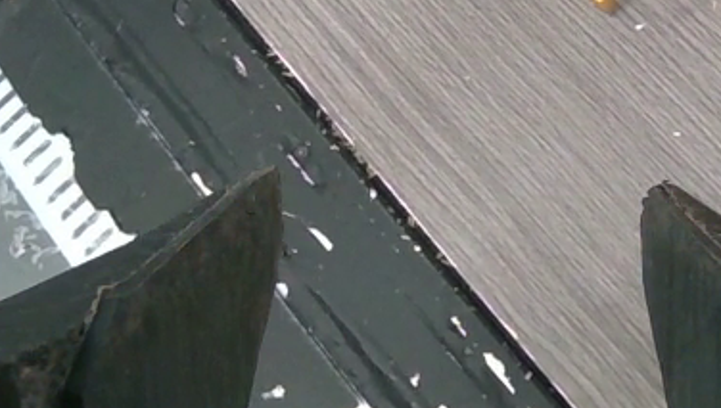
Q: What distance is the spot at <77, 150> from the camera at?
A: 41 cm.
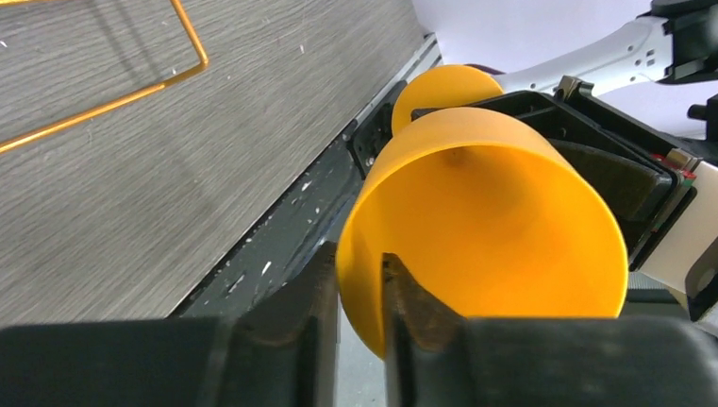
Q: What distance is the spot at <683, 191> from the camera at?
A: 17 cm.
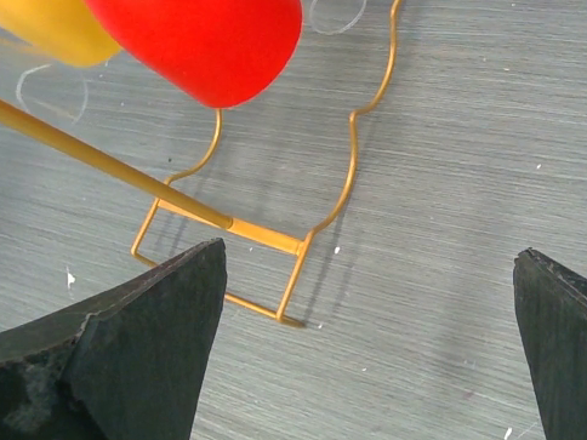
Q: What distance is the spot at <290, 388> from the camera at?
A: 42 cm.
